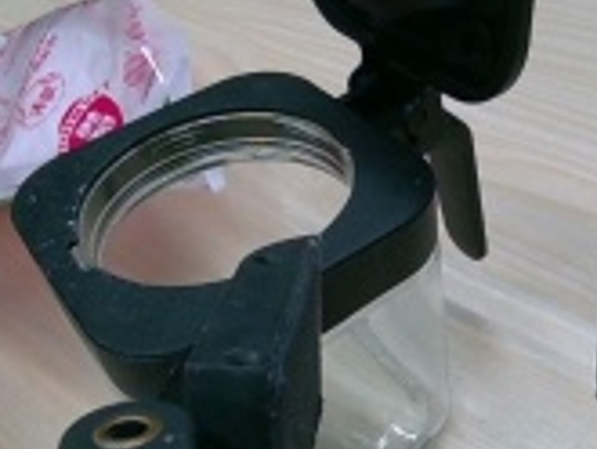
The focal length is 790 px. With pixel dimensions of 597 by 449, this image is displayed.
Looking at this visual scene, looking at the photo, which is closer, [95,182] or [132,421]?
[132,421]

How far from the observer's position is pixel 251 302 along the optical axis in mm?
87

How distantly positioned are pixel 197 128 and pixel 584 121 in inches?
6.86

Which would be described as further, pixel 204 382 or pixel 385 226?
pixel 385 226

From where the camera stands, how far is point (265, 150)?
192 millimetres

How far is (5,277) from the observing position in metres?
0.285

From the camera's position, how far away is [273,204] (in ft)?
0.671

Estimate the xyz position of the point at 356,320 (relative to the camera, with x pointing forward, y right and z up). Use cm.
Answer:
(15.2, 1.2, -1.9)

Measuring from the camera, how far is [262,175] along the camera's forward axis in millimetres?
202

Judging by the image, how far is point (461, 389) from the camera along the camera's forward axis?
0.216m

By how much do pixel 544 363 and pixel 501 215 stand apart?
0.066 meters

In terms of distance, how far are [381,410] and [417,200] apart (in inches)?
2.23

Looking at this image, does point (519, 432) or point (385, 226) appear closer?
point (385, 226)

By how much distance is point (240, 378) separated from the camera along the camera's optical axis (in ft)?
0.237

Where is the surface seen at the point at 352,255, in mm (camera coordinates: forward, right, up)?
(143, 10, -6)

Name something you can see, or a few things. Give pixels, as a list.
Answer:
- square glass jar (356,360)

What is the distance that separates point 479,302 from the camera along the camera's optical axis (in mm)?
237
